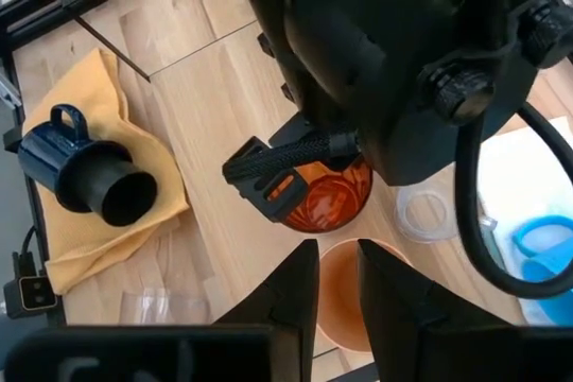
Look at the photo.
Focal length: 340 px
For my lab report, what is the width of the navy mug, in centimetres?
9.6 centimetres.

Can u tell how long the navy mug is
Use centimetres.
16.9 centimetres.

In this image, which is closer: the plain orange cup or the navy mug?
The plain orange cup.

What's the distance between the plain orange cup located at (341, 327) and the navy mug located at (82, 166), in centimetres?
36.1 centimetres.

